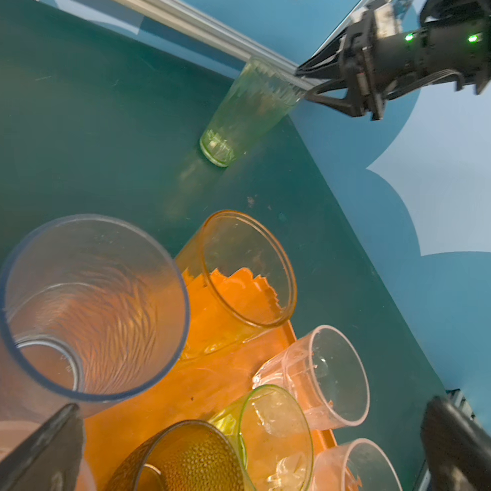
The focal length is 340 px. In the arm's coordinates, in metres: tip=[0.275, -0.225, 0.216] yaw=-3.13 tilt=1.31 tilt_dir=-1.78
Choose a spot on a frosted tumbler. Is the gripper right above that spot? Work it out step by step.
Frosted tumbler: at (305, 360)
Spot straight below the gripper: below the image
Offset right in the image: about 0.162 m
Offset up in the image: about 0.098 m
Image right, in the arm's axes = (cos(yaw), sin(yaw)) = (cos(-3.13), sin(-3.13)) = (-1.000, -0.012)
Image up, in the arm's axes = (-sin(yaw), cos(yaw)) = (0.012, -1.000)
Move = offset right * image right + offset up * image up = 0.162 * (-1.000, -0.012) + 0.098 * (0.012, -1.000) = (-0.161, -0.100) m
Goal = tip + move = (0.275, -0.225) + (-0.161, -0.100) = (0.114, -0.325) m
Distance to move = sqrt((-0.161)^2 + (-0.100)^2) = 0.190 m
Lined up (within 0.02 m)? 0.190 >= 0.02, so no
